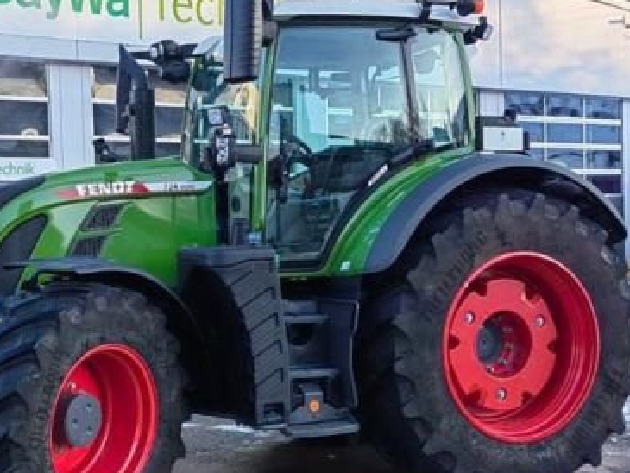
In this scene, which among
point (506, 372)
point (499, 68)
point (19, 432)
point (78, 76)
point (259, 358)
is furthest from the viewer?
point (499, 68)

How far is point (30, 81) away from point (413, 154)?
8954mm

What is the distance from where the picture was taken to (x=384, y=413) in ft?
16.9

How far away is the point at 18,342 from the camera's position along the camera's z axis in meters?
4.04

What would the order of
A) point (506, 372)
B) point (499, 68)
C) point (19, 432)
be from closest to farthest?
point (19, 432) → point (506, 372) → point (499, 68)

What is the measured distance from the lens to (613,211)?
19.9 feet

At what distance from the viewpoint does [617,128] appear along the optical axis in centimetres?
2192

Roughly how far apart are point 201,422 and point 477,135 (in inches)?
111

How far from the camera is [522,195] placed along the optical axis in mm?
5691

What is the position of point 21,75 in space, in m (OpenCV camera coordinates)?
(-3.65, -2.01, 13.51)

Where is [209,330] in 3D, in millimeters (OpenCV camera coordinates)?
(-468, 418, 4881)

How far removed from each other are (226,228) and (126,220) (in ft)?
1.81

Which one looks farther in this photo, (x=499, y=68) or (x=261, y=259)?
(x=499, y=68)

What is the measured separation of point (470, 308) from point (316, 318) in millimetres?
817

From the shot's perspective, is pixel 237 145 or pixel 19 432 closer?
pixel 19 432

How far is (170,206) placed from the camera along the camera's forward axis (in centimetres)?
505

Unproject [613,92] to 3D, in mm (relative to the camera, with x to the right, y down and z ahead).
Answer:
(5585, -2707, 21463)

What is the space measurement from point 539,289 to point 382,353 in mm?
1147

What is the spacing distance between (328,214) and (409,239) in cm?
45

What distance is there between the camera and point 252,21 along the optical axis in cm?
462

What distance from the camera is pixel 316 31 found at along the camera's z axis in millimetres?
5464

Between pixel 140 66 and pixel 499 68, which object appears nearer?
pixel 140 66

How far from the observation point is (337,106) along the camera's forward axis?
560 centimetres
